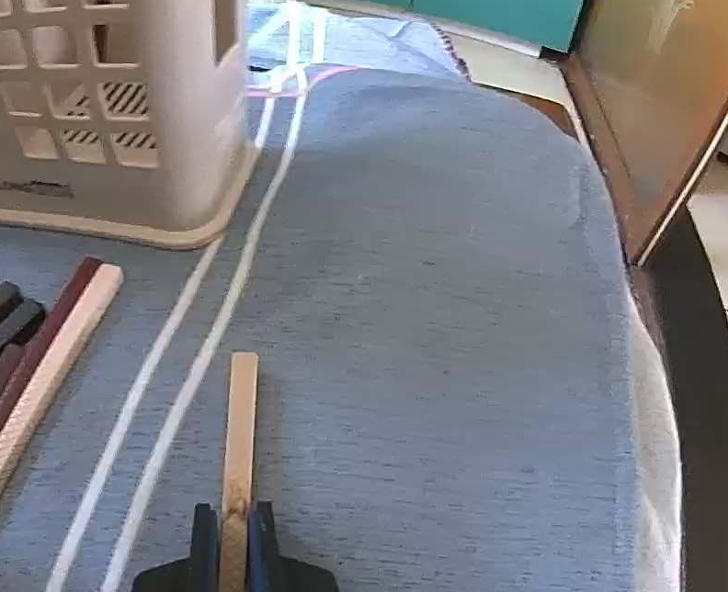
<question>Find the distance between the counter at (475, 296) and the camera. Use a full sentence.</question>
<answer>In this image, the depth of the counter at (475, 296) is roughly 172 millimeters.</answer>
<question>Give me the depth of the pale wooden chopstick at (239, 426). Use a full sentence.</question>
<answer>The pale wooden chopstick at (239, 426) has a depth from the camera of 132 millimeters.</answer>
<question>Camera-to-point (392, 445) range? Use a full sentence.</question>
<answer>The distance from the camera to point (392, 445) is 141 millimeters.</answer>
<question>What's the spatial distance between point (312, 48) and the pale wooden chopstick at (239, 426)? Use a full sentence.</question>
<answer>The pale wooden chopstick at (239, 426) lies at a distance from point (312, 48) of about 192 millimeters.</answer>
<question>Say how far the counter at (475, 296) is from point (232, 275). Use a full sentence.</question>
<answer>The vector from the counter at (475, 296) to point (232, 275) has a length of 75 millimeters.</answer>
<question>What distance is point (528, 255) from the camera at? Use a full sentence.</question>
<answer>The distance from the camera to point (528, 255) comes out to 183 millimeters.</answer>
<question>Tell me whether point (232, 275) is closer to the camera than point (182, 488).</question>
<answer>No.</answer>
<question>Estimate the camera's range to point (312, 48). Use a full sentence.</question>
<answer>The photo places point (312, 48) at a depth of 252 millimeters.</answer>
